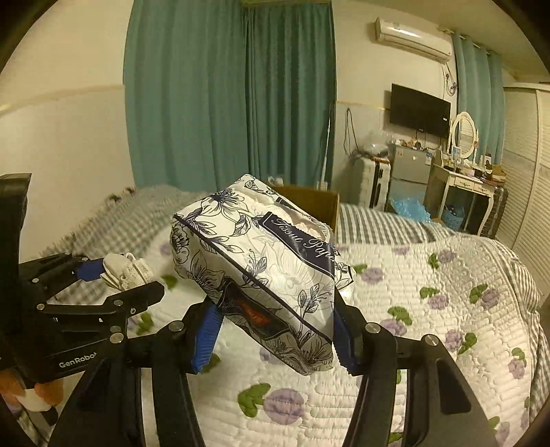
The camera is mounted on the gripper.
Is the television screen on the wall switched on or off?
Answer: The television screen appears dark and switched off.
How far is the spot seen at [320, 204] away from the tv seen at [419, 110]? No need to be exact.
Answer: 206 centimeters
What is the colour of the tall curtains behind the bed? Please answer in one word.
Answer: Teal
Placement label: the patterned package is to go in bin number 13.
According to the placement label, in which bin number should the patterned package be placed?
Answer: Bin number 13
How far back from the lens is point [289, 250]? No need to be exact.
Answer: 10 centimeters
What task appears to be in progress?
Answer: Handling a floral-patterned package over a bed
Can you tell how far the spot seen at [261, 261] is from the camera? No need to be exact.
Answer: 9 centimeters
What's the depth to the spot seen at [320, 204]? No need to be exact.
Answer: 42 centimeters
